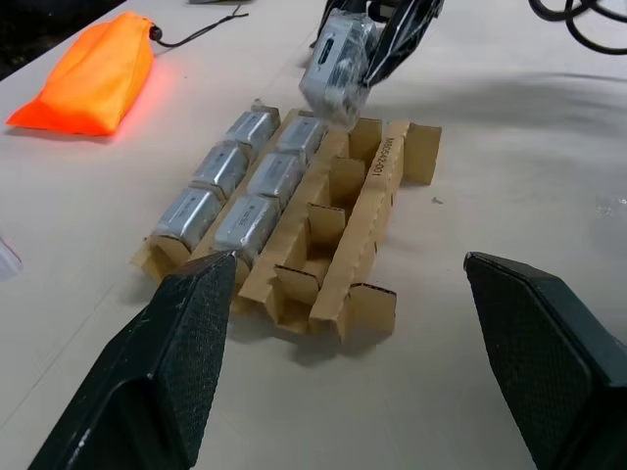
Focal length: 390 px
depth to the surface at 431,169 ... 0.296 m
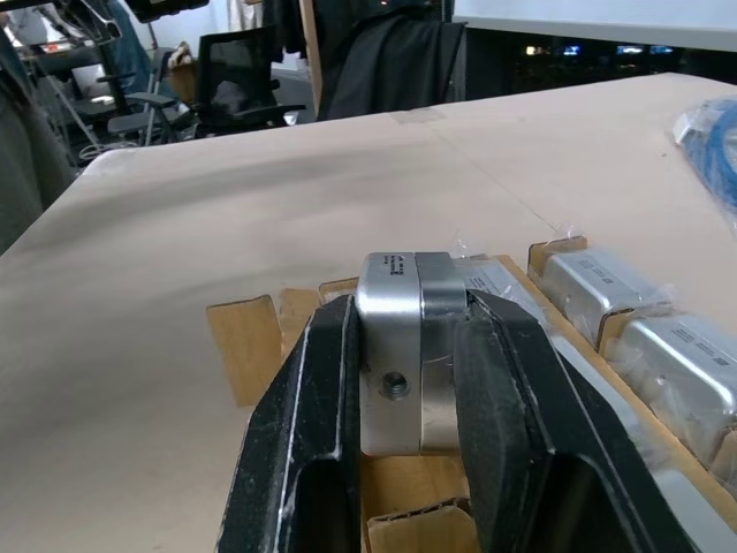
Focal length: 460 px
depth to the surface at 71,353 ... 0.240 m
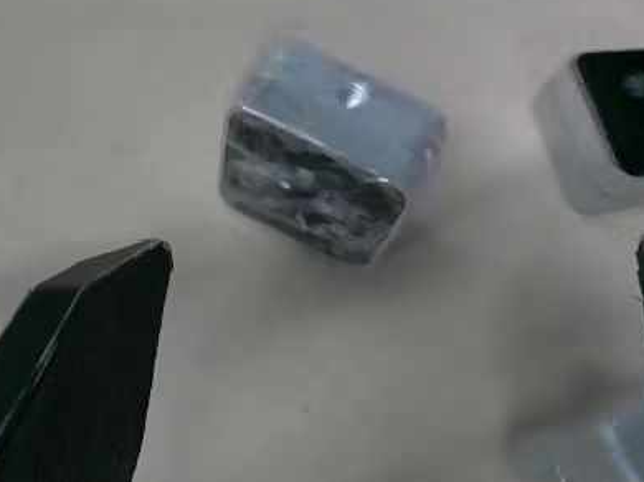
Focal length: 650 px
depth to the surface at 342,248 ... 0.157 m
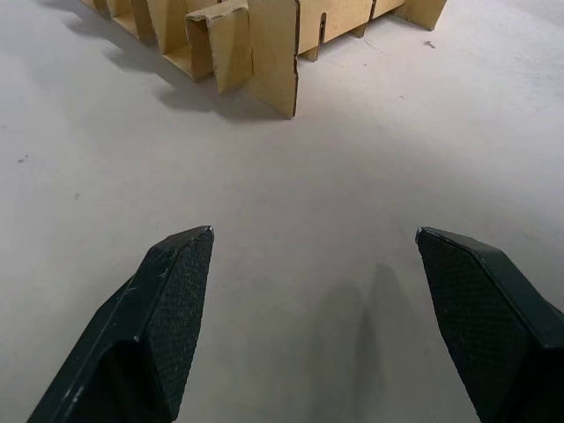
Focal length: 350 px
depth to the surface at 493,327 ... 0.067 m
